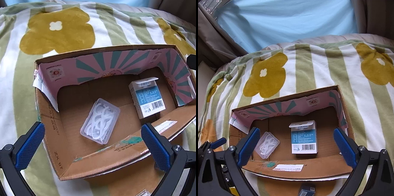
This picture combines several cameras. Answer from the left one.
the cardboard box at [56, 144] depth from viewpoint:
150 millimeters
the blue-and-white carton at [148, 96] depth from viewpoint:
243 millimeters
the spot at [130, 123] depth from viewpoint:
235 millimeters
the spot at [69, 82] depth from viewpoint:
225 millimeters
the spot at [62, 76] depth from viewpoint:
202 millimeters
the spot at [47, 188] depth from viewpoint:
163 millimeters
